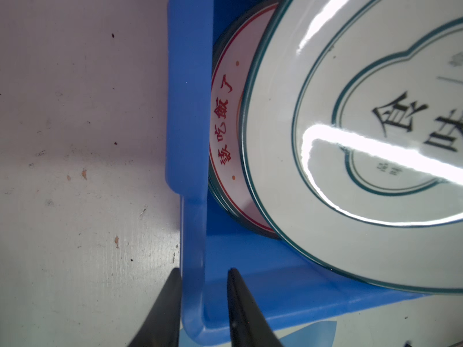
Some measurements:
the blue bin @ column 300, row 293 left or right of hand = right
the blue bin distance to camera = 5.1 in
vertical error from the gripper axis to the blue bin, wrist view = 1.5 in down
